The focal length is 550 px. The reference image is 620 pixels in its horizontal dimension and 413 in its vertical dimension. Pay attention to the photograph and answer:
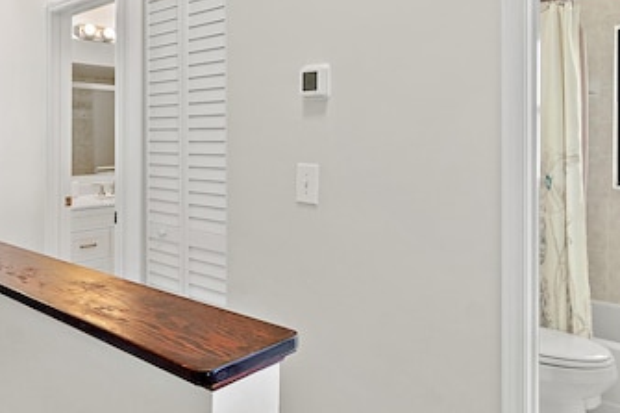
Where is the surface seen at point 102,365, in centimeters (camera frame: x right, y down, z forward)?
(-32, 24, 85)

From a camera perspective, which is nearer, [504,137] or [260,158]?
[504,137]

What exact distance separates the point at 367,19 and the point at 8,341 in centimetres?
125

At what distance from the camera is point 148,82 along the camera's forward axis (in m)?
2.46

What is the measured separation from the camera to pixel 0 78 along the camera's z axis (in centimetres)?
353

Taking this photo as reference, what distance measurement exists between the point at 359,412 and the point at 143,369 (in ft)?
3.74

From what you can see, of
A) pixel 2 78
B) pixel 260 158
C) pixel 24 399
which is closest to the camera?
pixel 24 399

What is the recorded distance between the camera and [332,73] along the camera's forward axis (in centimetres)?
173

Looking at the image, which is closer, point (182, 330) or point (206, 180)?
point (182, 330)

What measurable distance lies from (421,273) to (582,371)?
1244mm

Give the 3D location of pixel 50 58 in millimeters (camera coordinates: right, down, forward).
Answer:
(-1536, -881, 3100)

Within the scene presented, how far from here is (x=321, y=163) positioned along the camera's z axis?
1795mm

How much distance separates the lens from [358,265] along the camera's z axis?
1735mm

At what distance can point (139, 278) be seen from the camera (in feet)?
8.43

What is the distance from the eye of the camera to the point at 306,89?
1.77 m

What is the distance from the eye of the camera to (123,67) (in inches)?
98.0

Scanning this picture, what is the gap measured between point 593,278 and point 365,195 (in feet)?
6.88

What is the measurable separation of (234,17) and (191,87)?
39 centimetres

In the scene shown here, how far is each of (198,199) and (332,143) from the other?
2.47 ft

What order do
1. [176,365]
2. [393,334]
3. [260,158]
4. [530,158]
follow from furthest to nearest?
[260,158] → [393,334] → [530,158] → [176,365]

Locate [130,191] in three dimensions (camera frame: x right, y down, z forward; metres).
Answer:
(-0.84, -0.08, 2.53)

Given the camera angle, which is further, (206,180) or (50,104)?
(50,104)

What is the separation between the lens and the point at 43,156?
3.26 meters
